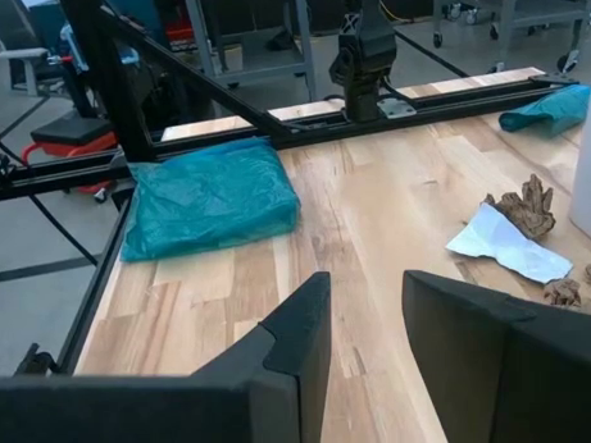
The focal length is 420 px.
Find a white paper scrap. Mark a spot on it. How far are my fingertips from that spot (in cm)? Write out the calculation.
Where the fingertips would meet: at (366, 286), depth ≈ 10.9 cm
White paper scrap: at (491, 238), depth ≈ 42.4 cm
Forward = object depth − fingertip depth = 42.4 − 10.9 = 31.5 cm
Right of the fingertips ≈ 15.9 cm
Down from the fingertips ≈ 0.5 cm
Distance = √(forward² + right² + down²) = √(31.5² + 15.9² + 0.5²) = 35.3 cm
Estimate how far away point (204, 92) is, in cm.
61.3
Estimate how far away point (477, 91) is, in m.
0.747
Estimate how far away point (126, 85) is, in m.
0.582
